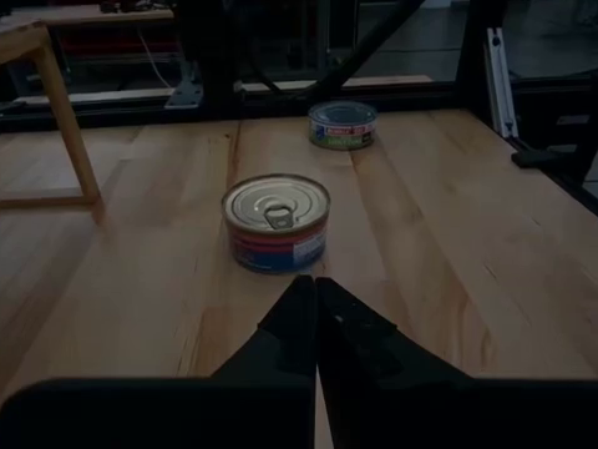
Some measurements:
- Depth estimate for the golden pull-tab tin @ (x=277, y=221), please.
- 29.4 centimeters
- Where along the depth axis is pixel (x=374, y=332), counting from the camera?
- 7.4 centimeters
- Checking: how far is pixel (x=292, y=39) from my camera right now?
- 312.4 centimeters
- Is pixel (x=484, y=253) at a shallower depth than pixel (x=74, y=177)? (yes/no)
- Yes
